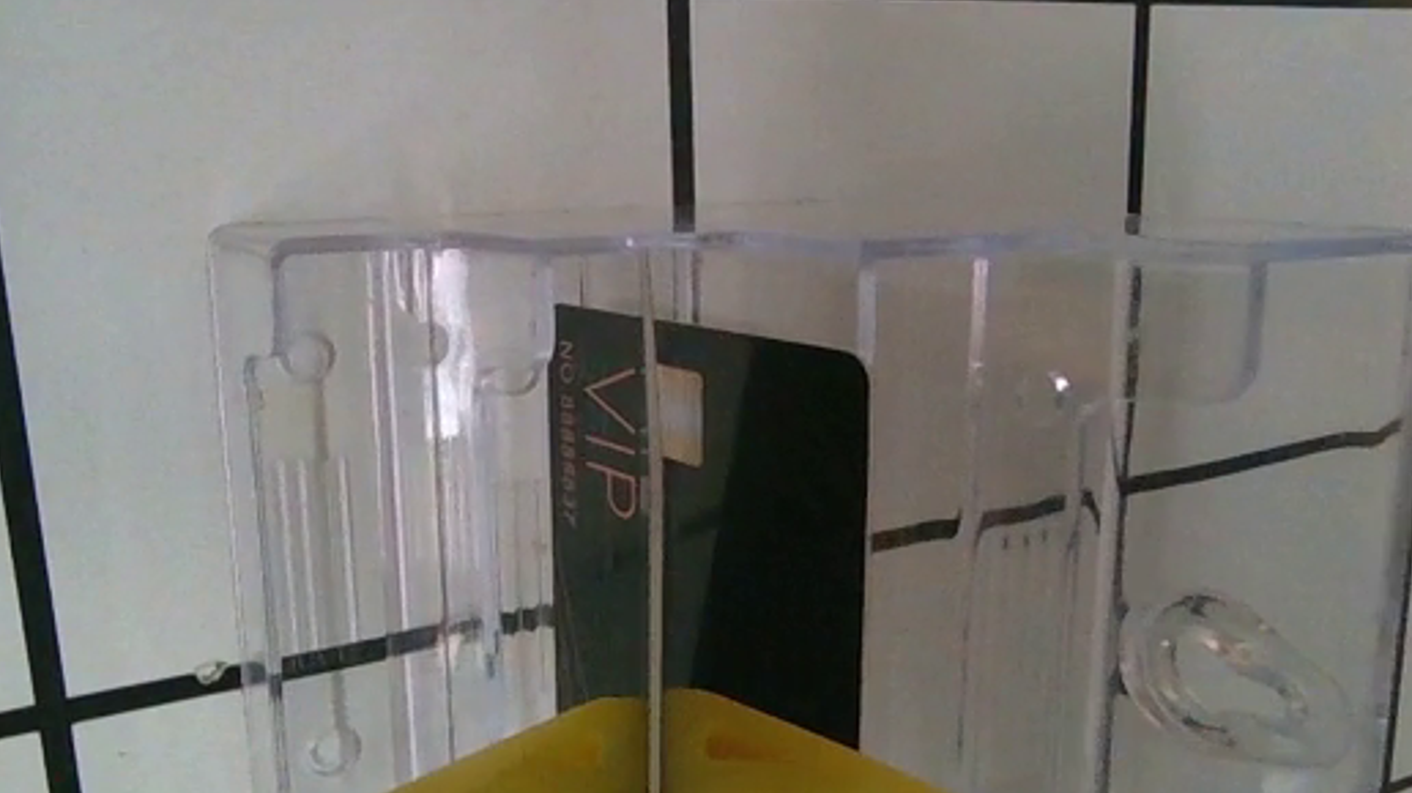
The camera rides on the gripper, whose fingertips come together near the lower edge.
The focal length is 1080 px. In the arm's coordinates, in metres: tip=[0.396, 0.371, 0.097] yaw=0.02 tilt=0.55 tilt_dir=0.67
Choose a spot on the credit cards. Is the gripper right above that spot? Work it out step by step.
Credit cards: at (734, 512)
Spot straight below the gripper: (415, 520)
Offset right in the image ≈ 0.020 m
Offset up in the image ≈ 0.014 m
Image right, in the arm's axes = (cos(yaw), sin(yaw)) = (cos(0.02), sin(0.02)) = (1.000, 0.020)
Image up, in the arm's axes = (-sin(yaw), cos(yaw)) = (-0.020, 1.000)
Move = offset right · image right + offset up · image up = 0.020 · (1.000, 0.020) + 0.014 · (-0.020, 1.000) = (0.020, 0.014) m
Goal = tip + move = (0.396, 0.371) + (0.020, 0.014) = (0.416, 0.385) m
Distance to move = √(0.020² + 0.014²) = 0.024 m
Lined up (within 0.02 m)? 0.024 ≥ 0.02, so no
